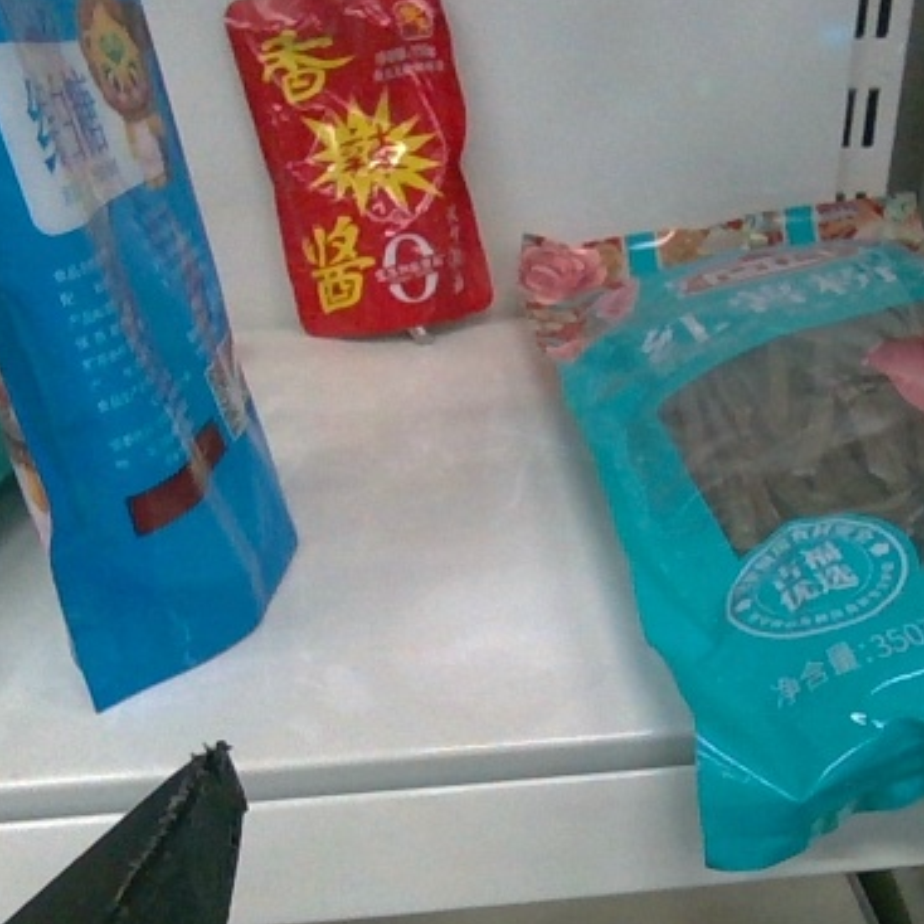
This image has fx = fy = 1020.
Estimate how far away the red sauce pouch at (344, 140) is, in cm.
46.0
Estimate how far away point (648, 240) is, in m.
0.496
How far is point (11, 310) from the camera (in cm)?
19.6
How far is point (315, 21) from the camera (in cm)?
43.6
